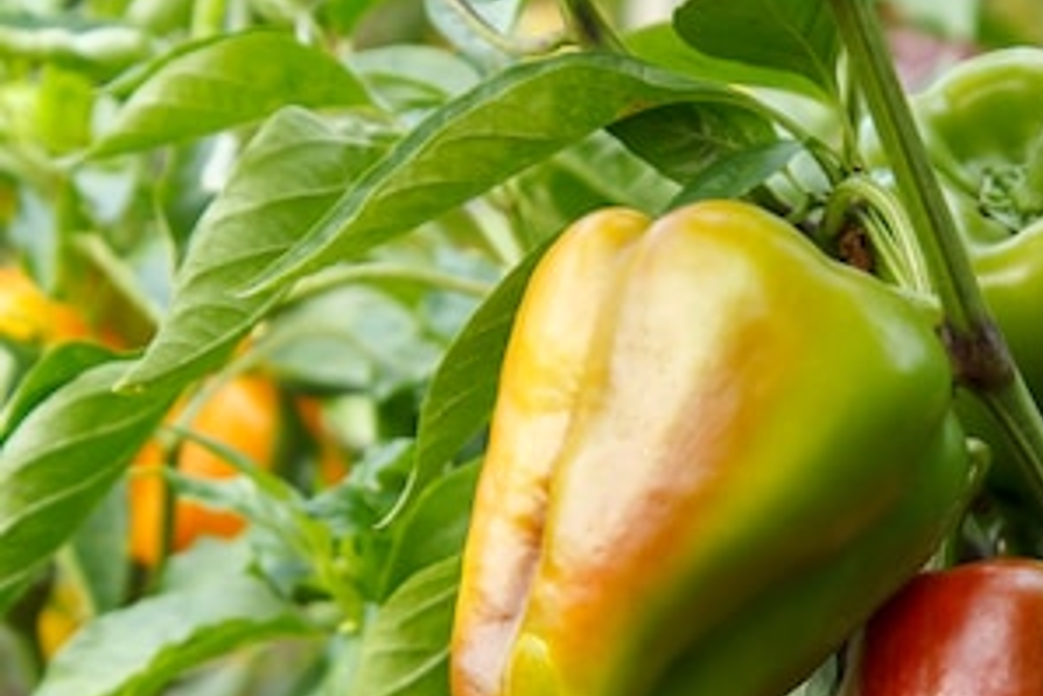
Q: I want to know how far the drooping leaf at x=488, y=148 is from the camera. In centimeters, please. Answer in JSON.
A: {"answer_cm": 63.7}
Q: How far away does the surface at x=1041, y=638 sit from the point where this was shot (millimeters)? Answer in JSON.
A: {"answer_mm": 644}
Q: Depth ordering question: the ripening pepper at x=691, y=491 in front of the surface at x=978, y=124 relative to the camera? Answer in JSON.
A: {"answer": true}
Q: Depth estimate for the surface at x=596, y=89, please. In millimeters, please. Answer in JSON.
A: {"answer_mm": 636}
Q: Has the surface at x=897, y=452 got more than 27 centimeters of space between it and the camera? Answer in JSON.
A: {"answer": true}
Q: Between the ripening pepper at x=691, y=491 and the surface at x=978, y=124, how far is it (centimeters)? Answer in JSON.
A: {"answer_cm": 18.3}
